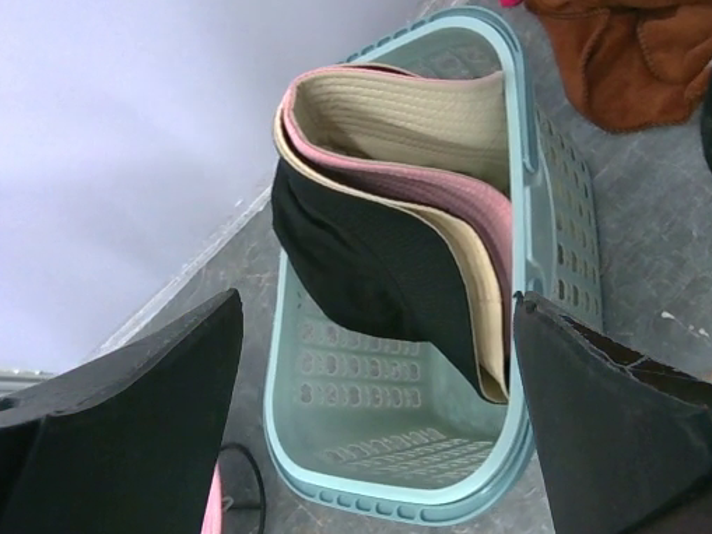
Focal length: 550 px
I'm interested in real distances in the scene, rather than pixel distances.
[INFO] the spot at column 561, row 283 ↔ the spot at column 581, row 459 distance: 20.4 centimeters
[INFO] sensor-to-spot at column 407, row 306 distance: 35.7 centimeters
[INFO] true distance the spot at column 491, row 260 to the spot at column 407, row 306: 7.1 centimeters
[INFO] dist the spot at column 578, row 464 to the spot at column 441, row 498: 17.8 centimeters
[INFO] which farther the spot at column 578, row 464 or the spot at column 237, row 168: The spot at column 237, row 168
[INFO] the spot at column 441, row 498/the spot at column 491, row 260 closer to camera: The spot at column 441, row 498
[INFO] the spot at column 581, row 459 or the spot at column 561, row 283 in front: The spot at column 581, row 459
